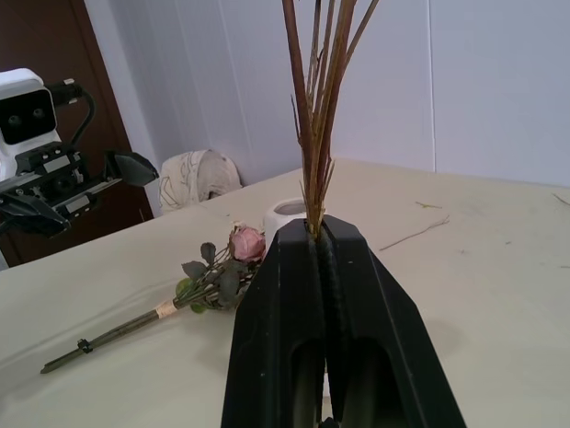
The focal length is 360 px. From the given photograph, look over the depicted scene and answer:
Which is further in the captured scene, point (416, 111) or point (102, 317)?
point (416, 111)

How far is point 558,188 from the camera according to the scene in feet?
1.735

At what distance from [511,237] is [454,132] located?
0.287 m

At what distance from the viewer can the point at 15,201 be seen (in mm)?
234

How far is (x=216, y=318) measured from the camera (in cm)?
38.4

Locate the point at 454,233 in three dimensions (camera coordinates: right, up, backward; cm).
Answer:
(21.7, -2.5, -46.4)

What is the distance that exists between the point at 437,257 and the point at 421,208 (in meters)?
0.146

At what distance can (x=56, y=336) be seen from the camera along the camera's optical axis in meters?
0.404

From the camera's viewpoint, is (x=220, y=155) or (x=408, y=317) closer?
(x=408, y=317)

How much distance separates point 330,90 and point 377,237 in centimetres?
43.5

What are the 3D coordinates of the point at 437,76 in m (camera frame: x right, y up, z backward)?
(0.273, 0.246, -0.645)

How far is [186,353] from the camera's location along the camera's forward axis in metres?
0.344

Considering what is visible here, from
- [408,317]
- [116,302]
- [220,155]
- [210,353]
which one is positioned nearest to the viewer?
[408,317]

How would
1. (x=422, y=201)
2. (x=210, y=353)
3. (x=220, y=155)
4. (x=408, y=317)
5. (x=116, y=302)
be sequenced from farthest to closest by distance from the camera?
1. (x=220, y=155)
2. (x=422, y=201)
3. (x=116, y=302)
4. (x=210, y=353)
5. (x=408, y=317)

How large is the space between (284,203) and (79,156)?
6.31 inches

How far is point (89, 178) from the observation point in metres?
0.280

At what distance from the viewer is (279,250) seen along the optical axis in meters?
0.074

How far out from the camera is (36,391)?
0.330m

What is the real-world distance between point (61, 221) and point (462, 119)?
631mm

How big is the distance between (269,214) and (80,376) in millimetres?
252

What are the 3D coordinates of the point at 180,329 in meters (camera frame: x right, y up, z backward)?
(-0.110, -0.121, -0.379)

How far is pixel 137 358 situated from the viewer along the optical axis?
34.9 cm

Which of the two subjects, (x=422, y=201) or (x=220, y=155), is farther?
(x=220, y=155)
